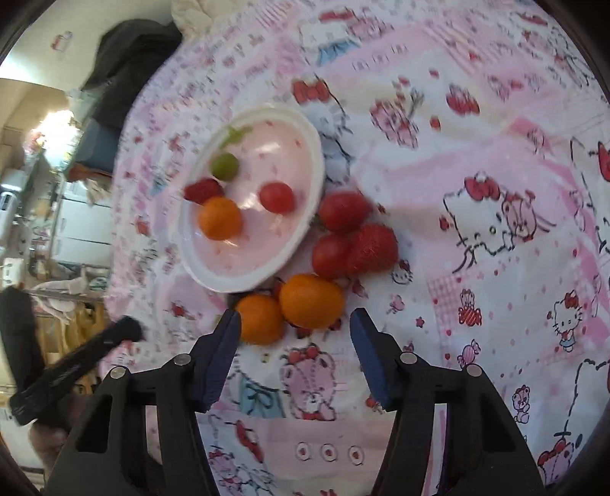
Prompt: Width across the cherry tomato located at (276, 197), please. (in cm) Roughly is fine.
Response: Around 3 cm, I'd say.

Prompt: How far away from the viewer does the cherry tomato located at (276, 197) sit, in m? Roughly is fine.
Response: That's 0.19 m.

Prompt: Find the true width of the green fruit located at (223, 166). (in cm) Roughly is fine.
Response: Maybe 3 cm.

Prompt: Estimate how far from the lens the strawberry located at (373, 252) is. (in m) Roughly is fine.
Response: The depth is 0.14 m.

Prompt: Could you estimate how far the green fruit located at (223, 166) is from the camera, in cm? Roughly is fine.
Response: Maybe 24 cm.

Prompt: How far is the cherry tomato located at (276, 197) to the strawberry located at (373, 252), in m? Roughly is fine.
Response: Somewhere around 0.10 m.

